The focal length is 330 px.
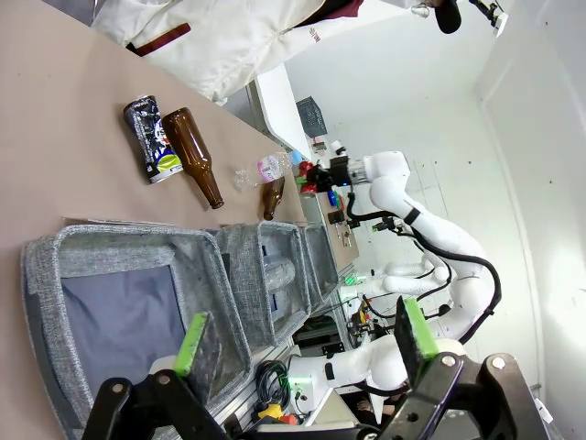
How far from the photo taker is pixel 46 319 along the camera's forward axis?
223 mm

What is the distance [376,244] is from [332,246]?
158.6 cm

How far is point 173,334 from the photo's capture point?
0.43m

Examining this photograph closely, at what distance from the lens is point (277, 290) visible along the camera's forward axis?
2.556 feet

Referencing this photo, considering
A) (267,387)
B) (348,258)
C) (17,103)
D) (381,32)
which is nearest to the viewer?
(17,103)

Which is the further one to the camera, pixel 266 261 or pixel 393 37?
pixel 393 37

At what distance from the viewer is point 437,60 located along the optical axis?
2.45 meters

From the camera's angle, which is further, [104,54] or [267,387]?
[267,387]

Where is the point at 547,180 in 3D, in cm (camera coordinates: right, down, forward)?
(215.6, -38.1, 222.5)

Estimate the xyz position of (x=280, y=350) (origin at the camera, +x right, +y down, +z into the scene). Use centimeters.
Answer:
(-4.3, 42.3, 106.8)

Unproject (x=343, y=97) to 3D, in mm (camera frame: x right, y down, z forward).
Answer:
(480, -1209, 2980)

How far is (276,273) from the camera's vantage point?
76.5 cm

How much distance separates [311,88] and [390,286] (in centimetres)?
180.8

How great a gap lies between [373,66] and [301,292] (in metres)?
2.34

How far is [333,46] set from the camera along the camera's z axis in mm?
2184

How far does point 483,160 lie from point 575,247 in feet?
4.67

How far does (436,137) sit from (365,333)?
7.244 ft

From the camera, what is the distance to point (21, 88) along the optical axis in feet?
0.88

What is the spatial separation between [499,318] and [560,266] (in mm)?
1058

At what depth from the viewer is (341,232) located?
2418 mm

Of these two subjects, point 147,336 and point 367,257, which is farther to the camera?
point 367,257

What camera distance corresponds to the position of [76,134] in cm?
35.1

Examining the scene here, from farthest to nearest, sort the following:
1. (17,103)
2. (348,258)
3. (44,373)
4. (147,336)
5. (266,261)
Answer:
1. (348,258)
2. (266,261)
3. (147,336)
4. (17,103)
5. (44,373)
